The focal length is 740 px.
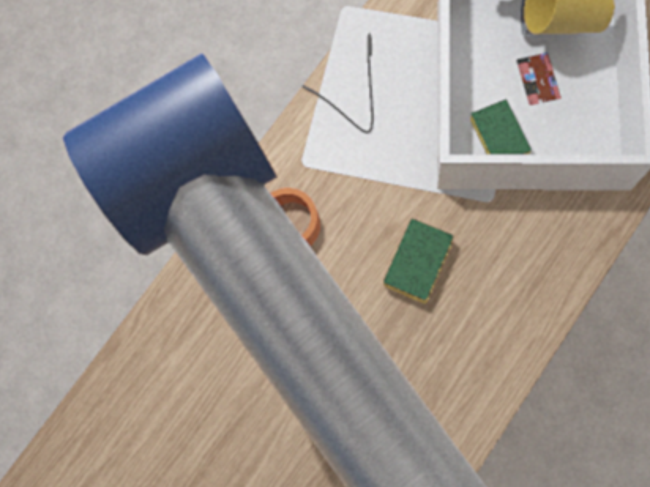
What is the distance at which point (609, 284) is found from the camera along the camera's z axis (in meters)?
1.784

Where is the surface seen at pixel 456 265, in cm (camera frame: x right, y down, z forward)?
(20.5, 3.5, 113.7)

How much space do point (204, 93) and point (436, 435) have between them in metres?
0.274

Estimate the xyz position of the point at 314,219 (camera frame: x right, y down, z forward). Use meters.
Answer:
(-0.015, -0.036, 1.130)

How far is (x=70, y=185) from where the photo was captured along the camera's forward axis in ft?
6.588

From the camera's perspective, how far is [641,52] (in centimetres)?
106.1

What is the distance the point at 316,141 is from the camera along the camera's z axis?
3.976ft

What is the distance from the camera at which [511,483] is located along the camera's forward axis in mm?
1697

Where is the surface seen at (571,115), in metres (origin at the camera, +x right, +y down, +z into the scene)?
(0.397, -0.205, 1.171)

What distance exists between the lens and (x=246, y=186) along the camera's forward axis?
50.1 centimetres

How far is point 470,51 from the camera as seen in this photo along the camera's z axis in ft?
3.995

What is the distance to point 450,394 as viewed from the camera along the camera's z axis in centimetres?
109.0

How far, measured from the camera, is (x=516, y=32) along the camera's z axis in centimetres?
121.7
